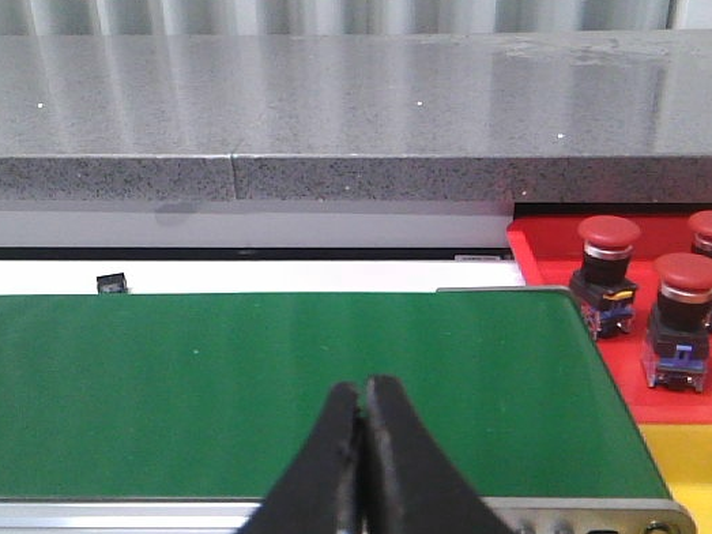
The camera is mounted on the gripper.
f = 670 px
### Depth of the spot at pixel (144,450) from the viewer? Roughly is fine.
Approximately 28 cm.

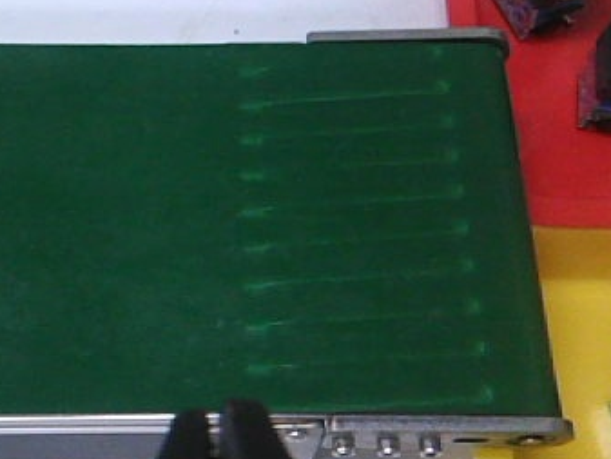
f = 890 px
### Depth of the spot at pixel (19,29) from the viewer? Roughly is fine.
Approximately 43 cm.

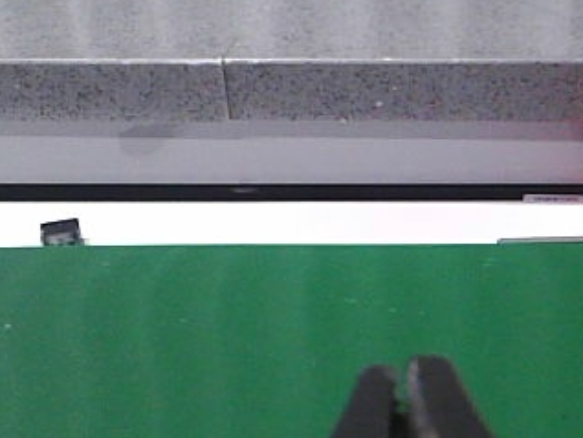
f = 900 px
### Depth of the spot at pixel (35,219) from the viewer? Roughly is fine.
Approximately 58 cm.

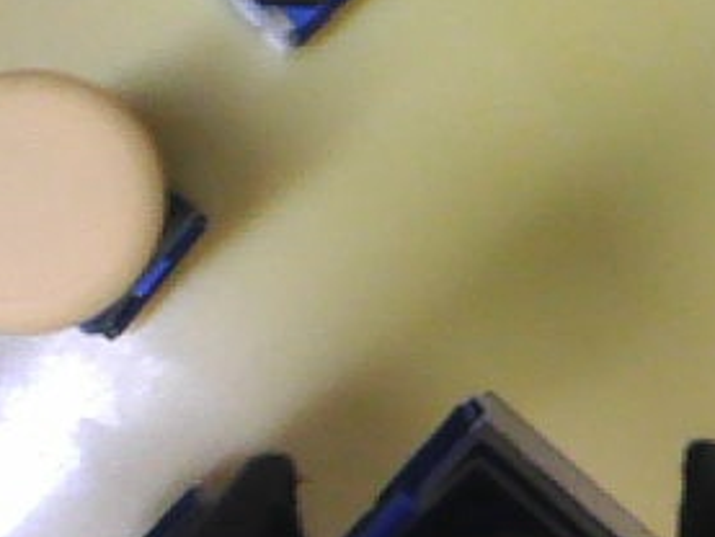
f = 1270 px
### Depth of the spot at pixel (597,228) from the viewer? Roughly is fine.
Approximately 28 cm.

